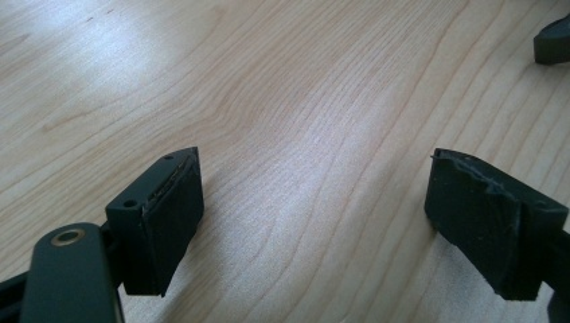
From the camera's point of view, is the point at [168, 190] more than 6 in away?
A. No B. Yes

A. No

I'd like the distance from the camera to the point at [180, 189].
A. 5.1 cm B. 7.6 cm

B. 7.6 cm

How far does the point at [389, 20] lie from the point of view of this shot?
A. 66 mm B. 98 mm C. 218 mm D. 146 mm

D. 146 mm

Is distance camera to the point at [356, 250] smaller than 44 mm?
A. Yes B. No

B. No

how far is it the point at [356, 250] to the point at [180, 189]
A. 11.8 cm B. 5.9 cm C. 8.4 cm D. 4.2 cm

B. 5.9 cm

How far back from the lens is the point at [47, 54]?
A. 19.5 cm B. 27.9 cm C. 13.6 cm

C. 13.6 cm

